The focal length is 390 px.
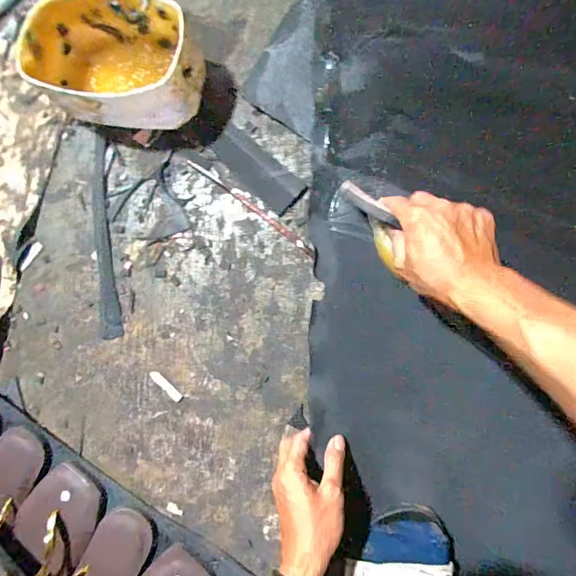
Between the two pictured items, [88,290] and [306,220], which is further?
[88,290]

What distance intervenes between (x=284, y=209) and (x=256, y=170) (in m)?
0.062

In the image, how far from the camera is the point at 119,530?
1.601 ft

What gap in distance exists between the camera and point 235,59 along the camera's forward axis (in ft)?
1.641

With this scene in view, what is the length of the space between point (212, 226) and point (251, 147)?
0.111 meters

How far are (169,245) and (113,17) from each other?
27.7cm

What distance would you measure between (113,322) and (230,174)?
0.245 meters

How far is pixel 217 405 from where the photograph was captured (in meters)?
0.489

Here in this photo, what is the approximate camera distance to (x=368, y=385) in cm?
45.9

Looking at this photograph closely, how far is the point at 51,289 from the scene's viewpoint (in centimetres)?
52.5

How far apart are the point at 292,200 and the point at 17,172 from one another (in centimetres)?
37.9

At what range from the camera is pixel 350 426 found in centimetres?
45.5

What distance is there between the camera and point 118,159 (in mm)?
515

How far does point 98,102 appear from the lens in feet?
1.416

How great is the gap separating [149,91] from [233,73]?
0.443ft

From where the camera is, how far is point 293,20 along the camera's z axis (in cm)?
49.2

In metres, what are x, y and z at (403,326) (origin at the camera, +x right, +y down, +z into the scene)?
(0.134, 0.044, 0.455)

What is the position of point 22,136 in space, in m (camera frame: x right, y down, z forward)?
(-0.363, -0.208, 0.529)

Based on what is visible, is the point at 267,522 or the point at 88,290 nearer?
the point at 267,522

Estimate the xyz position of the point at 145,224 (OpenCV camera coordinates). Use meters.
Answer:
(-0.187, -0.083, 0.509)
